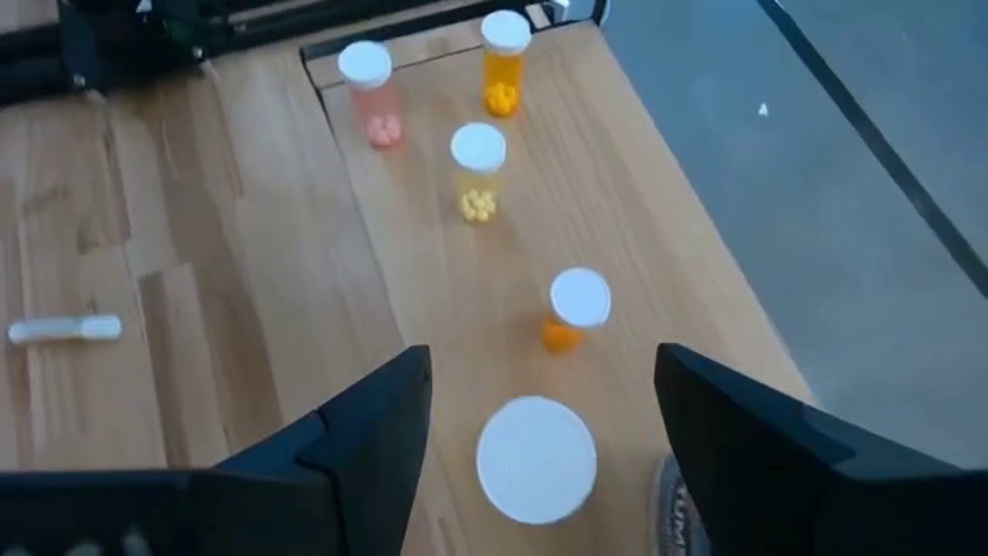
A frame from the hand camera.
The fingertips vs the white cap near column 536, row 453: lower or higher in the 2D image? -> higher
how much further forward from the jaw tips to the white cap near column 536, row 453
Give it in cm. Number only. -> 5.5
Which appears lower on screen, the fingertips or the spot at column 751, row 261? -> the fingertips
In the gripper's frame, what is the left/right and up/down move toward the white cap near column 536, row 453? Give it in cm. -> right: 0.1 and down: 7.0
